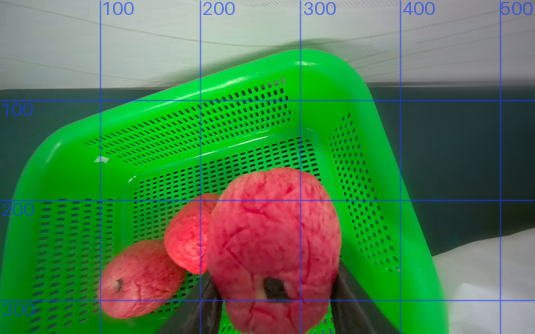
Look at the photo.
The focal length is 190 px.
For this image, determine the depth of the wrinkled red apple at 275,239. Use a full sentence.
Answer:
From the lens, the wrinkled red apple at 275,239 is about 73 mm away.
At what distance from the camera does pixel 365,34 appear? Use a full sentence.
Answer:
From the viewpoint of this photo, pixel 365,34 is 212 mm away.
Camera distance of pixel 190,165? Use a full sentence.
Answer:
Looking through the camera, pixel 190,165 is about 270 mm away.
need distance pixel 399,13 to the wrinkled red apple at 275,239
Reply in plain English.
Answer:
Straight-line distance, pixel 399,13 to the wrinkled red apple at 275,239: 242 mm.
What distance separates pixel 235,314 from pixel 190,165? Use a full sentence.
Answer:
Measured point to point, pixel 235,314 and pixel 190,165 are 223 mm apart.
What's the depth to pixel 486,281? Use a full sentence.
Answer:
Relative to the camera, pixel 486,281 sits at a depth of 136 mm.
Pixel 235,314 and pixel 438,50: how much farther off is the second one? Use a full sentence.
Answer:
The depth of pixel 438,50 minus the depth of pixel 235,314 comes out to 149 mm.
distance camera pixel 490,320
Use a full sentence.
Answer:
From the viewpoint of this photo, pixel 490,320 is 134 mm away.
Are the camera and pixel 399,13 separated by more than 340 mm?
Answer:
No.
